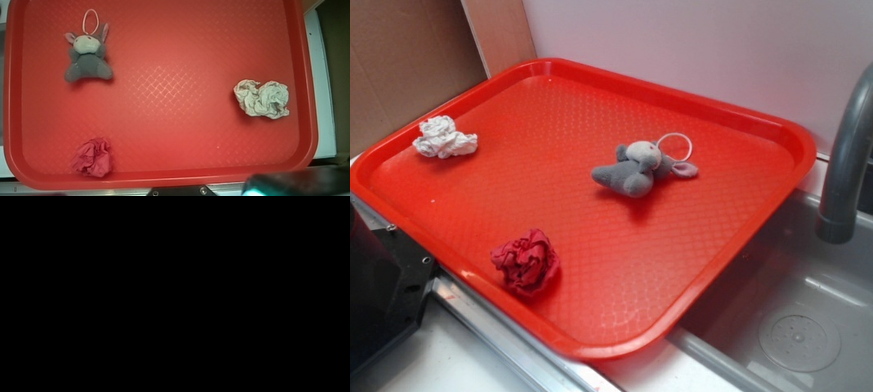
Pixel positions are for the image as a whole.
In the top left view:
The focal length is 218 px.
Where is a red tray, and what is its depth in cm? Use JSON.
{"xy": [182, 8], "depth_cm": 29.8}
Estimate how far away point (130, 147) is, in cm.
28.8
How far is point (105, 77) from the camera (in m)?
0.274
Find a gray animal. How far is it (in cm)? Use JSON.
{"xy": [87, 58], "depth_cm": 26.1}
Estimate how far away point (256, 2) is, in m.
0.301
